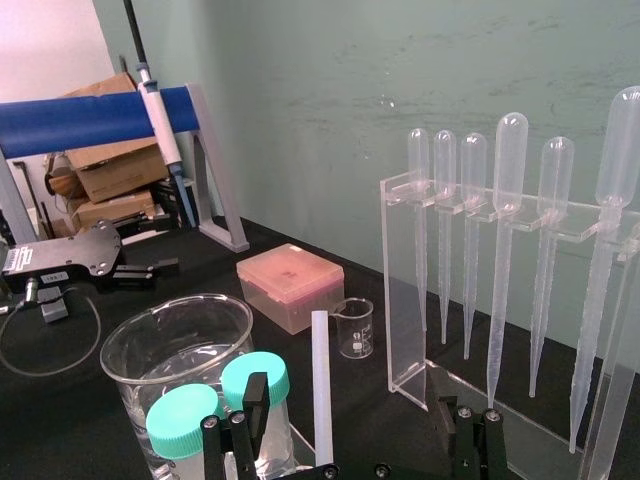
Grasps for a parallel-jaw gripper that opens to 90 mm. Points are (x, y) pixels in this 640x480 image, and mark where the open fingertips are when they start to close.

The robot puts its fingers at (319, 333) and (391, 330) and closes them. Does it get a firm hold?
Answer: Yes

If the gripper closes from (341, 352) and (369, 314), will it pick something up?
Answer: Yes

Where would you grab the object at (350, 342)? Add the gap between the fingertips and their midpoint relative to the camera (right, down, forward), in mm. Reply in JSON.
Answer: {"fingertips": [[325, 334], [385, 329]], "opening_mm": 60, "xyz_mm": [32, 87, 400]}

